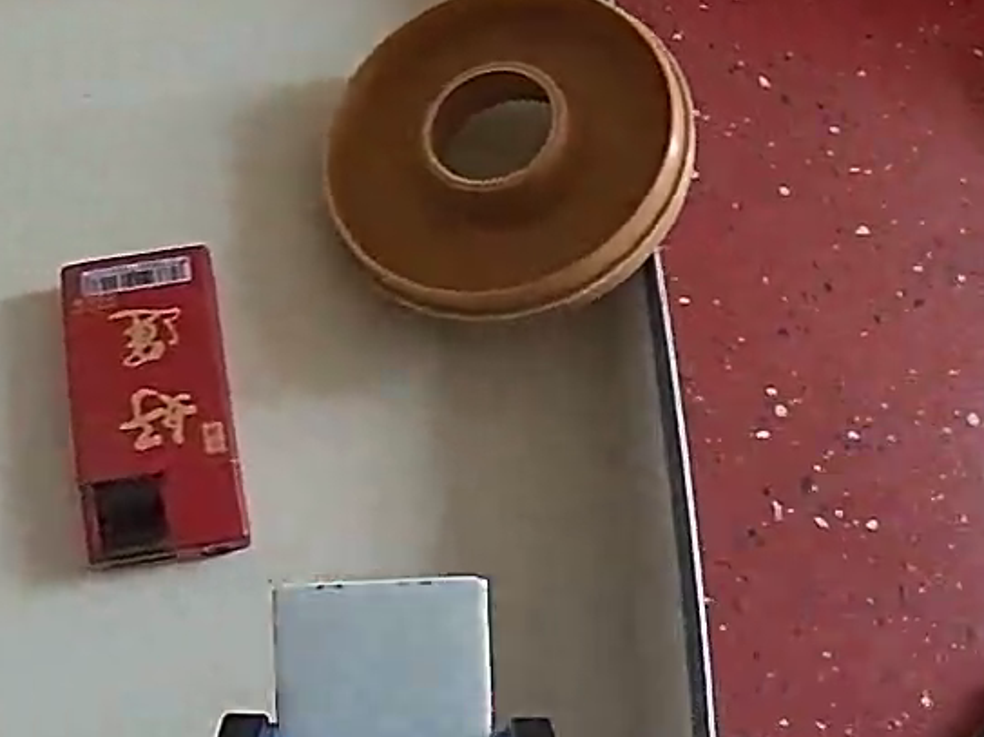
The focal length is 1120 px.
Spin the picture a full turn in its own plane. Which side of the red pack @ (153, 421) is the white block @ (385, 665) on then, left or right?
right
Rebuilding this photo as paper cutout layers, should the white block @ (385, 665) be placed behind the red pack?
no
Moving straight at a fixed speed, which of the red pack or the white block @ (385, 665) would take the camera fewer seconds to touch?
the white block
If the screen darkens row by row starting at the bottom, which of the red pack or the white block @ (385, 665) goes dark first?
the white block
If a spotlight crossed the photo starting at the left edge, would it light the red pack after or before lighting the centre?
before
